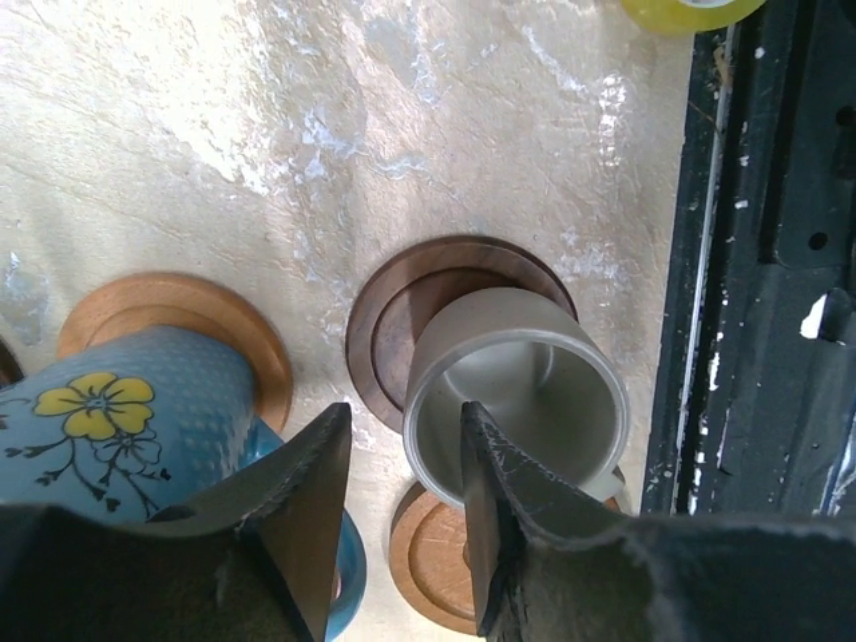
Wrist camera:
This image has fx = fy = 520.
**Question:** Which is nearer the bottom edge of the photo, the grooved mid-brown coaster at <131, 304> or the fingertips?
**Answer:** the fingertips

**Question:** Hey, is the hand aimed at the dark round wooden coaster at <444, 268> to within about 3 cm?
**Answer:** yes

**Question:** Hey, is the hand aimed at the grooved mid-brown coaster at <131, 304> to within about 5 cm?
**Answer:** no

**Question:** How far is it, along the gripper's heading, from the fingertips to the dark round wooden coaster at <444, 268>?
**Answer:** approximately 5.9 cm

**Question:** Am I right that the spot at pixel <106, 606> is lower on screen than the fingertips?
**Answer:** yes

